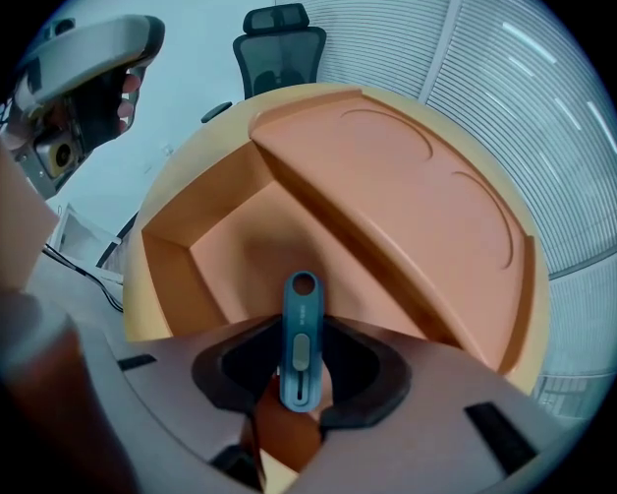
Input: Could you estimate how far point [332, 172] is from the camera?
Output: around 3.1 inches
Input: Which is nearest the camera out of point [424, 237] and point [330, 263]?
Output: point [424, 237]
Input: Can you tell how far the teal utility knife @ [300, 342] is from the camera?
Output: around 3.3 inches
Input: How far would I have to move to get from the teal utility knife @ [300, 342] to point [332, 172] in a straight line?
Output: around 4.2 inches
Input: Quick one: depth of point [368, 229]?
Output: around 2.7 inches
